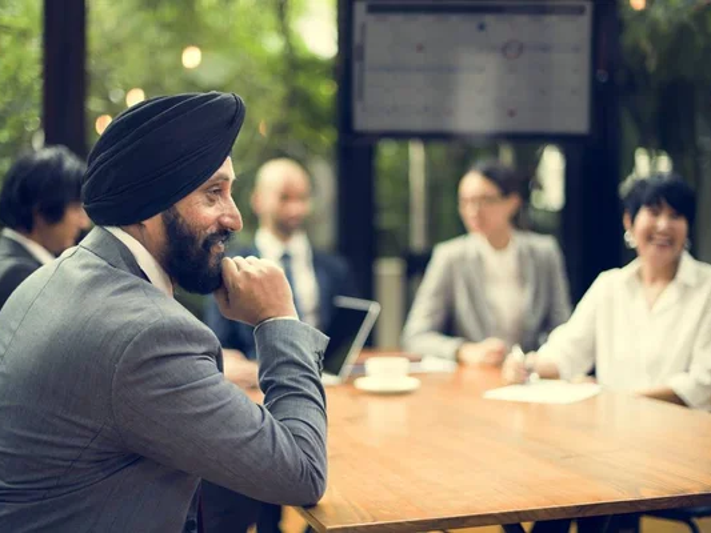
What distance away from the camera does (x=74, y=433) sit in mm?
1617

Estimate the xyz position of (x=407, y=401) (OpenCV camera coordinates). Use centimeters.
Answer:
(15, 38, 284)

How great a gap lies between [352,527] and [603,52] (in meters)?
3.16

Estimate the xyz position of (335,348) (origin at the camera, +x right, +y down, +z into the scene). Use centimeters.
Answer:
(-6, 26, 325)

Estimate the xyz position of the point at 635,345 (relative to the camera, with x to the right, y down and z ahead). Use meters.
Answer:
(0.89, 0.25, 3.23)

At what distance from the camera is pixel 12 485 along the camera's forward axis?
5.41ft

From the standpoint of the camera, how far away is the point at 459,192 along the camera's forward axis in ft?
15.1

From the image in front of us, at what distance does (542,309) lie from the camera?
416 cm

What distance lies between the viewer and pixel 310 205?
5.17m

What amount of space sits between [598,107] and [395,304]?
54.4 inches

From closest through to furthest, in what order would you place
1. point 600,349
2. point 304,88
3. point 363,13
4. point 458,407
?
point 458,407 < point 600,349 < point 363,13 < point 304,88

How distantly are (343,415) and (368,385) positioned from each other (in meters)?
0.34

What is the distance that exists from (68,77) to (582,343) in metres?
2.36

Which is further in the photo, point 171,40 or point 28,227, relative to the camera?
point 171,40

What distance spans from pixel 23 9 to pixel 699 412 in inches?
120

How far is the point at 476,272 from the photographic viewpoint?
13.8 feet

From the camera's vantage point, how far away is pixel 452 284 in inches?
166

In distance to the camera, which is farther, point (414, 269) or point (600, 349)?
point (414, 269)

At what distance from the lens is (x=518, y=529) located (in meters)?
2.23

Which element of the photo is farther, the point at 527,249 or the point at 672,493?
the point at 527,249

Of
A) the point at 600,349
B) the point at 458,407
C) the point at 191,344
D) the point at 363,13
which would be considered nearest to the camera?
the point at 191,344

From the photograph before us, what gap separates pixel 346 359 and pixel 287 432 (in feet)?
4.87

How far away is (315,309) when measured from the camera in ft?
14.4
